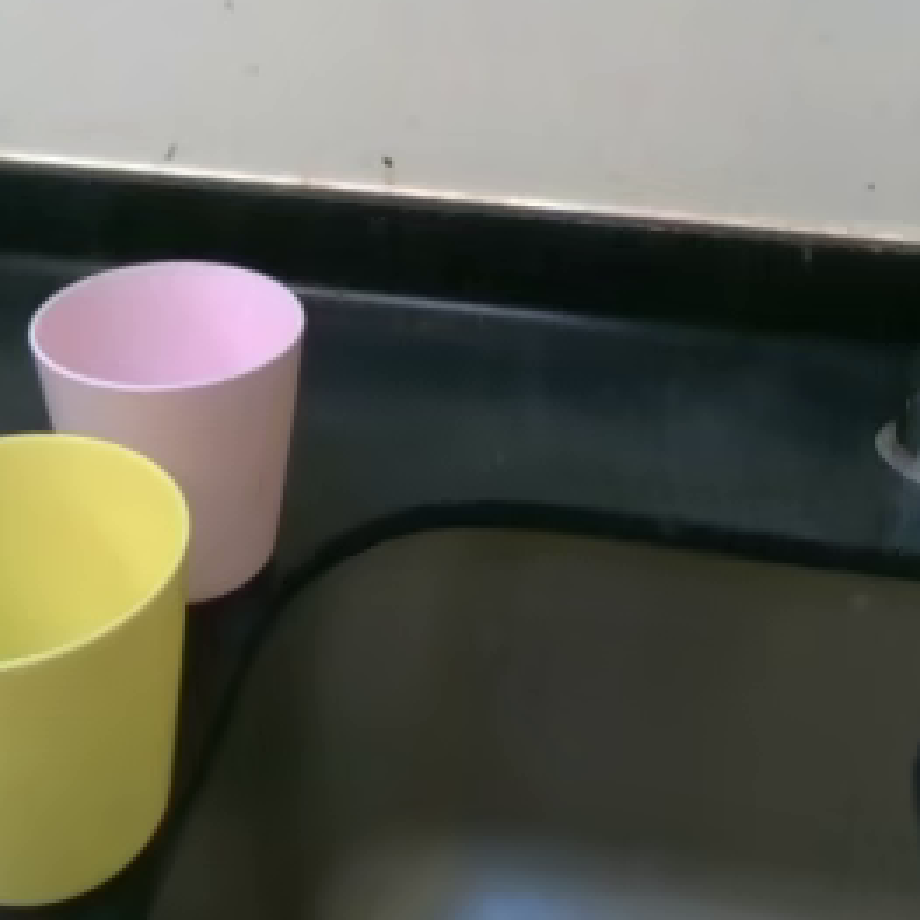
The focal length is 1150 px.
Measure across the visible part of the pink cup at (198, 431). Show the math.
Actual size ≈ 6.7 cm
Edge pixels: (52, 415), (288, 441)
Size in pixels = √((288 − 52)² + (441 − 415)²) = 237 px
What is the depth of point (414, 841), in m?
0.29
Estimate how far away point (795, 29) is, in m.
0.47
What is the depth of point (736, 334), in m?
0.51
